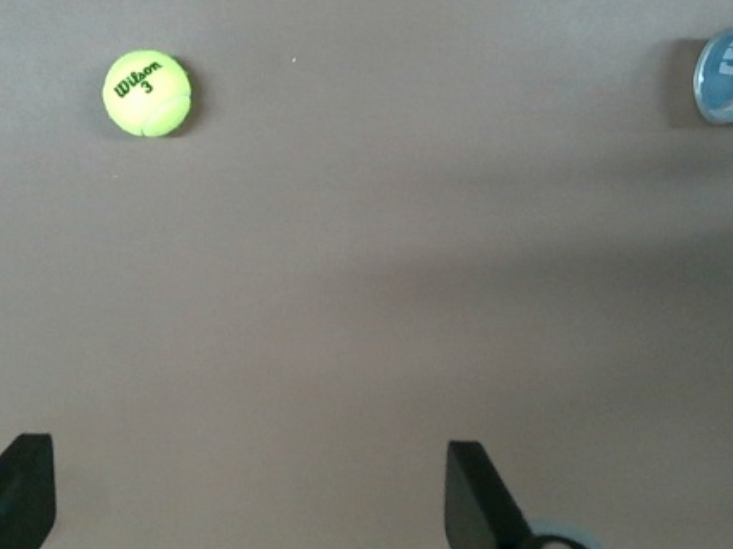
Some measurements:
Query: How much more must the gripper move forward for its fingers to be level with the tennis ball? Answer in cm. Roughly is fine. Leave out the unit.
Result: 36
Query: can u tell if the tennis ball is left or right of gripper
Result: left
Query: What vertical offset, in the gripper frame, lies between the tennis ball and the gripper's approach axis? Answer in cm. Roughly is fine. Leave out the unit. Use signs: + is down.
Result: -14
